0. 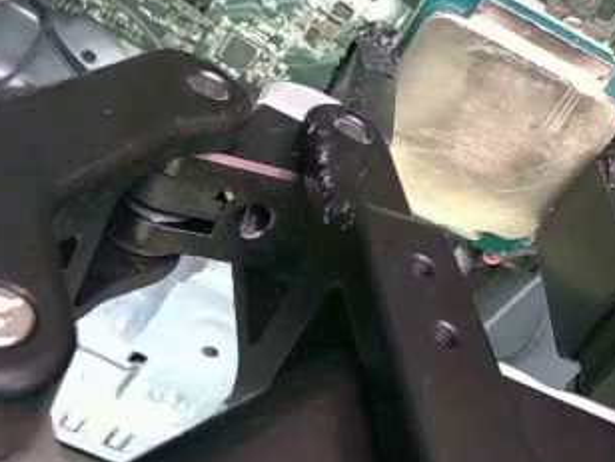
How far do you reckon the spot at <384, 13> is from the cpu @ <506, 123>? The segment joining the spot at <384, 13> and the cpu @ <506, 123> has a length of 16.5 cm.
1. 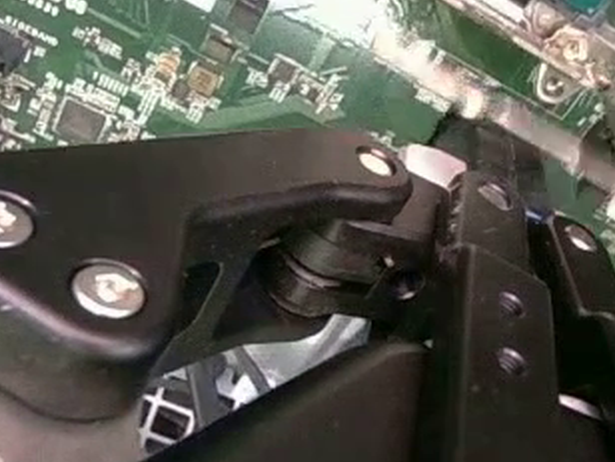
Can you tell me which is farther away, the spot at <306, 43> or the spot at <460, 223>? Between the spot at <306, 43> and the spot at <460, 223>, the more distant from the lens is the spot at <306, 43>.
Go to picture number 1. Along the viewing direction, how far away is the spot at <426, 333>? Looking through the camera, the spot at <426, 333> is about 9.4 cm away.
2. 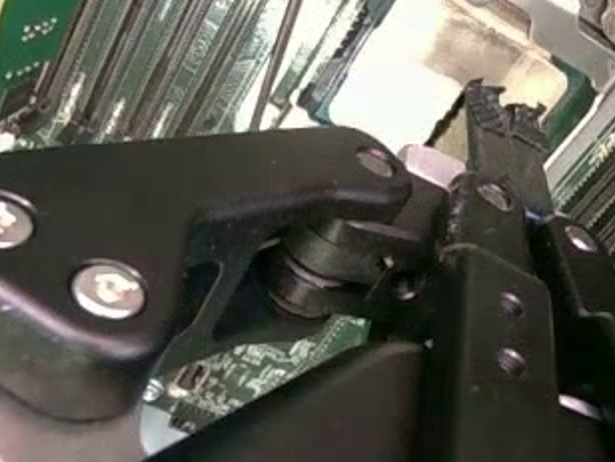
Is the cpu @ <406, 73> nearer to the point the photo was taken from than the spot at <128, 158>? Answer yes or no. No
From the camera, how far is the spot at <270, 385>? The spot at <270, 385> is at a depth of 24.7 cm.
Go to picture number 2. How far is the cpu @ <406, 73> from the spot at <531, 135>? Measured in 3D, the distance from the cpu @ <406, 73> to the spot at <531, 135> is 3.4 cm.
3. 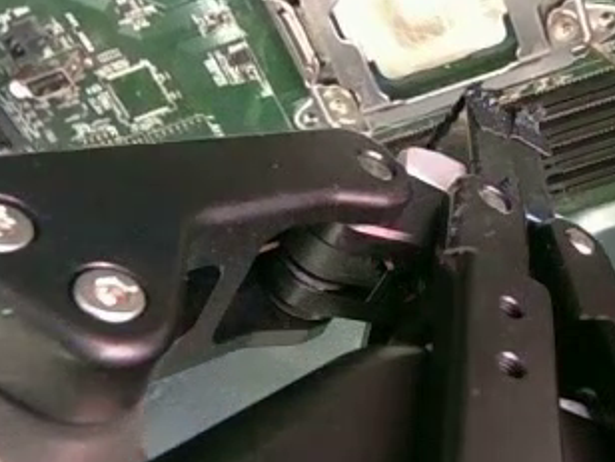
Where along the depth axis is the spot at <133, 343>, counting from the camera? Looking through the camera, the spot at <133, 343> is about 7.0 cm away.
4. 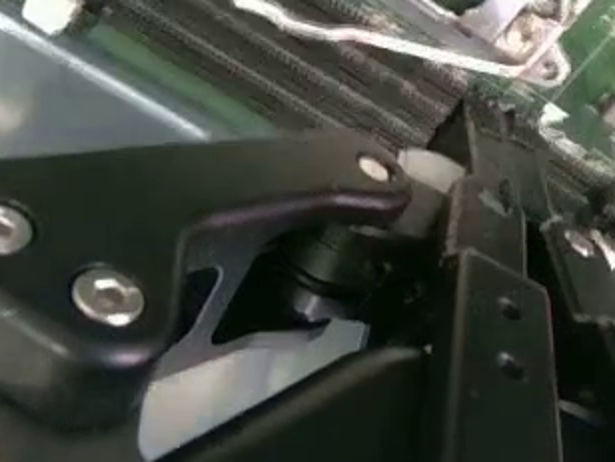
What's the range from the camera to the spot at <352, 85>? As far as I can tell, the spot at <352, 85> is 20.1 cm from the camera.
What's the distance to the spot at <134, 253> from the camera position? The spot at <134, 253> is at a depth of 7.9 cm.
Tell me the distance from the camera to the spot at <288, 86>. The spot at <288, 86> sits 20.5 cm from the camera.
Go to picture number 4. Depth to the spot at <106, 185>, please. From where the picture was taken, the spot at <106, 185> is about 8.6 cm away.
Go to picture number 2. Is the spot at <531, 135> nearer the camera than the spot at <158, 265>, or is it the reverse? Checking the spot at <531, 135> against the spot at <158, 265>, the one with less depth is the spot at <158, 265>.
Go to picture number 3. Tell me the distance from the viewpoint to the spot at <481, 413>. Relative to the camera, the spot at <481, 413> sits at a depth of 7.3 cm.
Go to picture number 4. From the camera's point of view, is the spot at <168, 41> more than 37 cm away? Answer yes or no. No
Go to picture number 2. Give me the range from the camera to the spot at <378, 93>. The spot at <378, 93> appears at a camera distance of 17.4 cm.
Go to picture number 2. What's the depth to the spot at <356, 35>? The z-distance from the camera to the spot at <356, 35> is 16.9 cm.
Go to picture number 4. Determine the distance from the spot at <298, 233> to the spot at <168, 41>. The 3D distance between the spot at <298, 233> and the spot at <168, 41> comes to 11.2 cm.
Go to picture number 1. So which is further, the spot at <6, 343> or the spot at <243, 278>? Between the spot at <6, 343> and the spot at <243, 278>, the one lying at greater depth is the spot at <243, 278>.
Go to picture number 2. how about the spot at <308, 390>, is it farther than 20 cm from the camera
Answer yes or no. No
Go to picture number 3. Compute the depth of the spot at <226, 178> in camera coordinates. The distance between the lens and the spot at <226, 178> is 9.5 cm.
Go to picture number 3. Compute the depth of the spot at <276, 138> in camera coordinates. Seen from the camera, the spot at <276, 138> lies at a depth of 10.7 cm.
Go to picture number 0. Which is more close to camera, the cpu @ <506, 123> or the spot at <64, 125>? Looking at the cpu @ <506, 123> and the spot at <64, 125>, the camera sits closer to the spot at <64, 125>.
